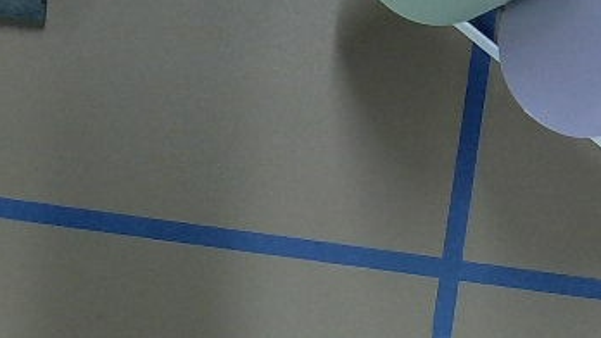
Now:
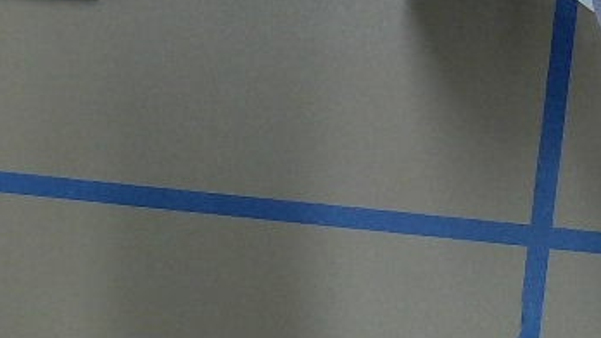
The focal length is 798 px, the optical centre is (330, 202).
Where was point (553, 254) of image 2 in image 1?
[462, 286]
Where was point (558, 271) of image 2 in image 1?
[466, 302]
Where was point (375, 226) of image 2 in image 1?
[299, 254]
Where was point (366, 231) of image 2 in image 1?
[291, 259]
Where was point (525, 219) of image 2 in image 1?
[438, 253]
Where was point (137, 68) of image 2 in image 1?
[78, 95]
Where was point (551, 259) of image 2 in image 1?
[460, 290]
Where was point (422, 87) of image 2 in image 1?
[347, 126]
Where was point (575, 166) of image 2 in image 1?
[484, 205]
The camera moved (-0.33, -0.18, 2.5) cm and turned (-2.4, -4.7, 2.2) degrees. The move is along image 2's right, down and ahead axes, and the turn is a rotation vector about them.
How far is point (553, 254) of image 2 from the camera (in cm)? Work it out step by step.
In image 1: (462, 286)
Lens distortion: small
Without the rotation = (462, 286) rotated by (2.4, 4.7, -2.2) degrees = (532, 247)
Parallax in x = 532 - 553 = -21 px
Pixels from centre = 532 - 330 = 202 px
Depth = (focal length * move right - pixels from centre * move ahead) / parallax = (798 * (-0.33) - 202 * 2.5) / (-21) = (-263.34 - 505) / (-21) = -768.34 / (-21) = 36.6 cm
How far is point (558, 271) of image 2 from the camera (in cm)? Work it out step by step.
In image 1: (466, 302)
Lens distortion: small
Without the rotation = (466, 302) rotated by (2.4, 4.7, -2.2) degrees = (537, 263)
Parallax in x = 537 - 558 = -21 px
Pixels from centre = 537 - 330 = 207 px
Depth = (focal length * move right - pixels from centre * move ahead) / parallax = (798 * (-0.33) - 207 * 2.5) / (-21) = (-263.34 - 517.5) / (-21) = -780.84 / (-21) = 37.2 cm
